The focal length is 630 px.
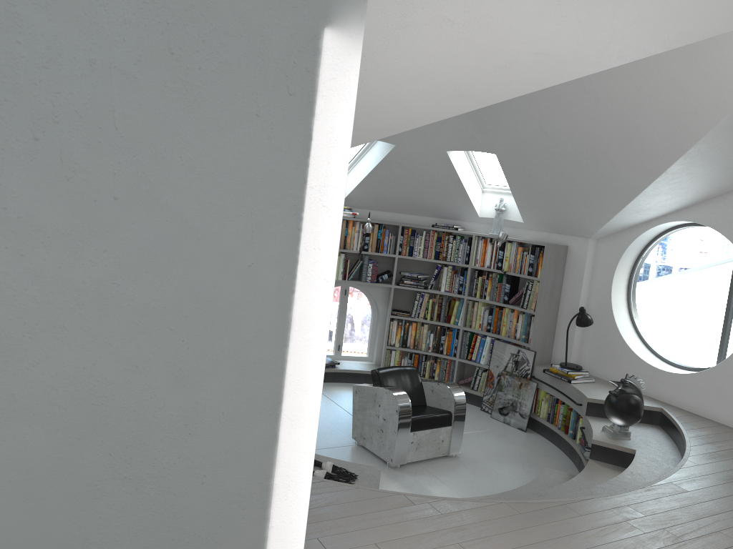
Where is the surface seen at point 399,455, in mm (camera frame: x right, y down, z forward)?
(291, 1751, 5543)

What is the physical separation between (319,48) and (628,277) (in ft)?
18.4

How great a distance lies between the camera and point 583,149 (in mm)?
5482

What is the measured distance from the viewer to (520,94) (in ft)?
11.8

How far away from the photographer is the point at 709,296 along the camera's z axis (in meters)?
23.6

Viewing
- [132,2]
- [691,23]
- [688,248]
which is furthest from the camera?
[688,248]

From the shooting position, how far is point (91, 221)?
1939mm

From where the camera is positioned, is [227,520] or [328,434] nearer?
[227,520]

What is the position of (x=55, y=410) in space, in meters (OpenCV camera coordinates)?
(-0.96, 0.48, 1.96)

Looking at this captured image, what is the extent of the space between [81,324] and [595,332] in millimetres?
6025

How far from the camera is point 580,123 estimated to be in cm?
519

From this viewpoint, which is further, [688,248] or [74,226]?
[688,248]

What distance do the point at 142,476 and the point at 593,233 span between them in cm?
567

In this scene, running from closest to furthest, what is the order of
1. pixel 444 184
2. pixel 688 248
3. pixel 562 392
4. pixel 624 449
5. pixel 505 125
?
1. pixel 624 449
2. pixel 505 125
3. pixel 562 392
4. pixel 444 184
5. pixel 688 248

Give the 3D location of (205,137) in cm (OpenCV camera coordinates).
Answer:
(-53, -39, 208)

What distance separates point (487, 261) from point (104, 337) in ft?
19.6

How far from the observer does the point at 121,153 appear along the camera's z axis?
1953 mm

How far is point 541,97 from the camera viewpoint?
521 centimetres

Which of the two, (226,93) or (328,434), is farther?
(328,434)

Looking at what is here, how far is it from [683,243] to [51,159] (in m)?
36.7

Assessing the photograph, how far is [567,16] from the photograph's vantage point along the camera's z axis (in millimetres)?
2934

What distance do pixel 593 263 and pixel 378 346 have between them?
114 inches

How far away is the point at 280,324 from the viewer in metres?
2.31
